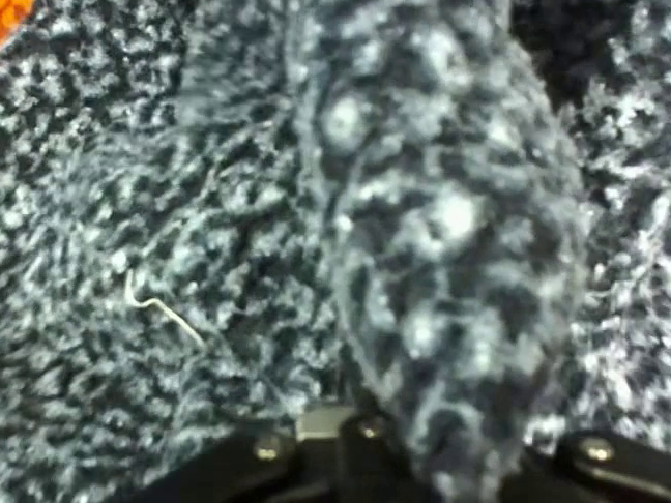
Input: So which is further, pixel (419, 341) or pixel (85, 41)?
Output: pixel (85, 41)
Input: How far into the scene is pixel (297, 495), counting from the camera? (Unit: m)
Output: 0.119
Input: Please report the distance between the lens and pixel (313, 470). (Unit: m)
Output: 0.122
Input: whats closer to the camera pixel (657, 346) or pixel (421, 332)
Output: pixel (421, 332)
